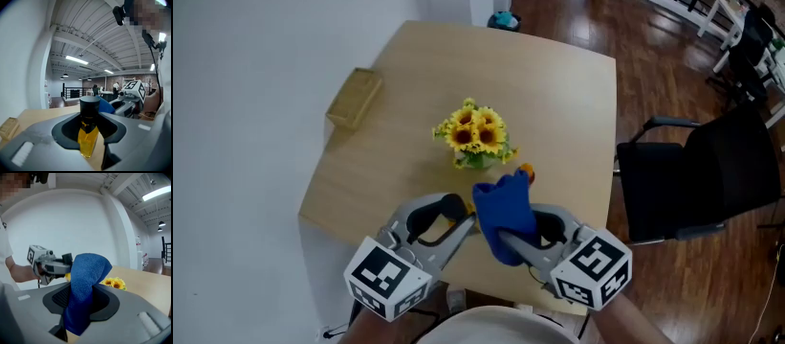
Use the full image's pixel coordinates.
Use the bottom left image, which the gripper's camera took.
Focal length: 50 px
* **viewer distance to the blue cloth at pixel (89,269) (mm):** 94
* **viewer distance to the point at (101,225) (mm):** 915
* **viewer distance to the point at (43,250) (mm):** 157
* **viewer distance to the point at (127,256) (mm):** 965
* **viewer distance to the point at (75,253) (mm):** 753
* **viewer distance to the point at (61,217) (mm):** 644
